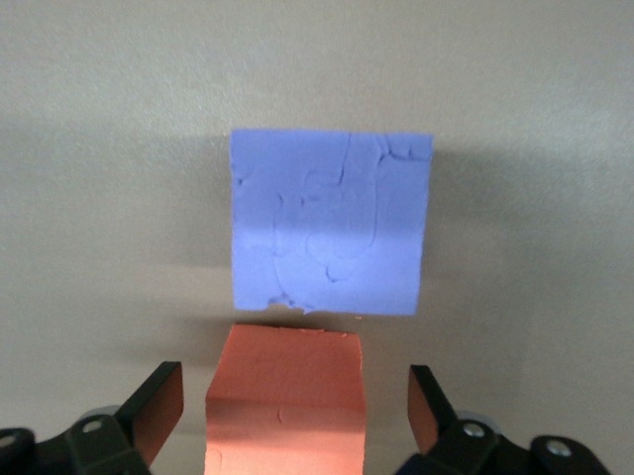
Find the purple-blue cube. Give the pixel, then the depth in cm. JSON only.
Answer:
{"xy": [330, 234], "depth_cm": 12.0}

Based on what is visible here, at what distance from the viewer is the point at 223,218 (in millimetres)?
180

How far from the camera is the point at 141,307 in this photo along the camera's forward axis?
0.190m

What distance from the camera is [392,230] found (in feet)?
0.396

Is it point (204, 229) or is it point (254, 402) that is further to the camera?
point (204, 229)

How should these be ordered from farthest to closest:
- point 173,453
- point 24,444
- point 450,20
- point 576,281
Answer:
point 173,453 > point 576,281 > point 450,20 > point 24,444

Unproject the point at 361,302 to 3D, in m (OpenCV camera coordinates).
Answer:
(0.013, 0.020, 0.126)

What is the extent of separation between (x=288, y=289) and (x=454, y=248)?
0.096 meters

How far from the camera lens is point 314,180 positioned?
11.6cm

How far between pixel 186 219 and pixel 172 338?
63 mm

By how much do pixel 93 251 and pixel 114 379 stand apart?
0.228ft

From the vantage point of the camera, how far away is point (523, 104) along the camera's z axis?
16.8 centimetres

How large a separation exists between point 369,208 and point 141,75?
120 millimetres

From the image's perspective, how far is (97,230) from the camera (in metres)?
0.181

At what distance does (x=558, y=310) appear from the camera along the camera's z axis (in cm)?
19.1

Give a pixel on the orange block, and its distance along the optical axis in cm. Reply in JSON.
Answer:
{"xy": [285, 401], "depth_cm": 13.8}

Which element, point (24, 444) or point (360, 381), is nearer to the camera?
point (24, 444)

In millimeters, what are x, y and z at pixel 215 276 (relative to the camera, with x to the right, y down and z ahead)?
(-51, 17, 187)

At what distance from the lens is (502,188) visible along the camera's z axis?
17.7 cm
